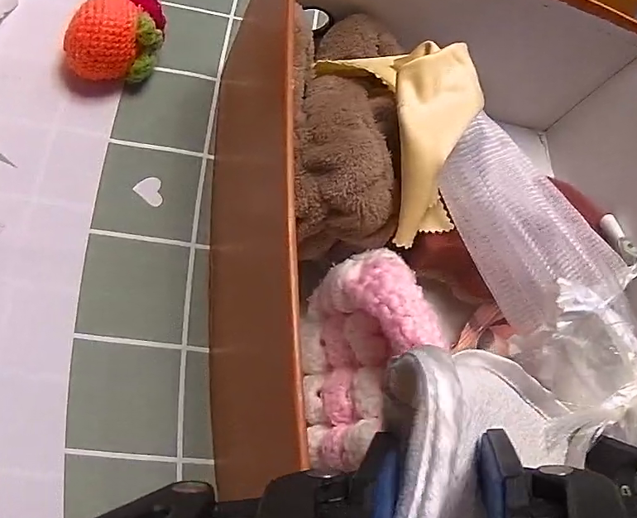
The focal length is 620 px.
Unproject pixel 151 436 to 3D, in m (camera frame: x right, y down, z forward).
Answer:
(-0.071, 0.070, 0.241)

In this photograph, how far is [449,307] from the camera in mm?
302

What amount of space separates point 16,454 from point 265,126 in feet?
0.525

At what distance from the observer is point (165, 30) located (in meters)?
0.315

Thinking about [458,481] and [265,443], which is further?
[265,443]

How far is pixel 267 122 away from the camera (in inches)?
7.76

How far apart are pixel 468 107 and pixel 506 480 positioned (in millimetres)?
158

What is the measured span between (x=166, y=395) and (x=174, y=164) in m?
0.108

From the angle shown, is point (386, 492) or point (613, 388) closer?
point (386, 492)

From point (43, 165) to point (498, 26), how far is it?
9.06 inches

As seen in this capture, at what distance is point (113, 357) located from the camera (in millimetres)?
248

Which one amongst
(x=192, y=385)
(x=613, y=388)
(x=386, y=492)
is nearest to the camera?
(x=386, y=492)

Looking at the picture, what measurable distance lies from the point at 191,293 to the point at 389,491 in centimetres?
17.2

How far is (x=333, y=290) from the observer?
0.735 ft

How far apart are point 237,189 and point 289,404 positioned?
10.3 cm

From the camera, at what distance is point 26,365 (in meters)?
0.233

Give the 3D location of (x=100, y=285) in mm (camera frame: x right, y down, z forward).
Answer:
(-95, 10, 256)

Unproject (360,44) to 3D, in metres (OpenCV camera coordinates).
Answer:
(0.016, -0.096, 0.265)

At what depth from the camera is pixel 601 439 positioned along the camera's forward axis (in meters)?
0.174

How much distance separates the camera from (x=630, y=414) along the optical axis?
7.28 inches

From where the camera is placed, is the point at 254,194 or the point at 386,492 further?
the point at 254,194

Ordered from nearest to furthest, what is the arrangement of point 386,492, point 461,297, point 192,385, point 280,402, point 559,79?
point 386,492
point 280,402
point 192,385
point 461,297
point 559,79

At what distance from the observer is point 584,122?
1.135 feet
